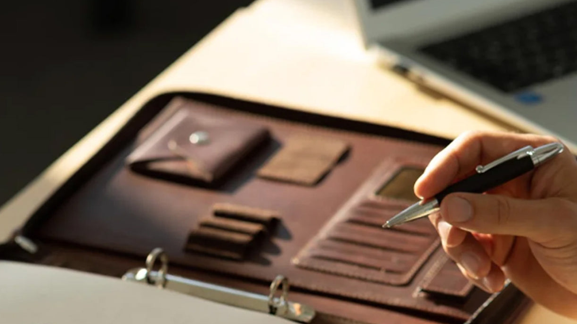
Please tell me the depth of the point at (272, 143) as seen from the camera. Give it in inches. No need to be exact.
48 in.

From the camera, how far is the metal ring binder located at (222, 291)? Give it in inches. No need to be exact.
40 in.

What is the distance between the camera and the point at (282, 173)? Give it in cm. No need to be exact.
116 cm.

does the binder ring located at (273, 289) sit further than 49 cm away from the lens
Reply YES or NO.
YES.

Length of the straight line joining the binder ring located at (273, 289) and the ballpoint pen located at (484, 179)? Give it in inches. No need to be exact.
6 in.

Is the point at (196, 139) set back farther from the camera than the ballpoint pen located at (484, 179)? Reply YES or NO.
YES.

